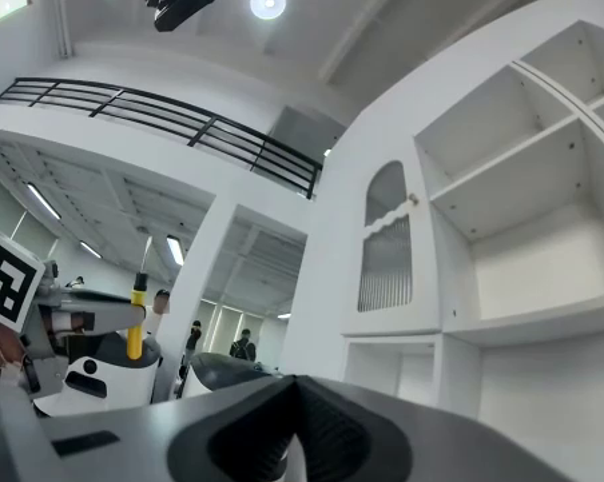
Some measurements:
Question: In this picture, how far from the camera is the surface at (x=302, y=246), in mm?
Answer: 2330 mm.

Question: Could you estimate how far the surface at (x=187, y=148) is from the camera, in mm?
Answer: 1888 mm.

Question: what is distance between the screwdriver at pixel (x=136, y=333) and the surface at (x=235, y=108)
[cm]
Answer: 375.5 cm.

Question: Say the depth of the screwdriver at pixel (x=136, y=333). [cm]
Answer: 18.9 cm.

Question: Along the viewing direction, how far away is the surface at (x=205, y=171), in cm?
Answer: 188.1 cm.

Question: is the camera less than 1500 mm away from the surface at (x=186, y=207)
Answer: Nope.

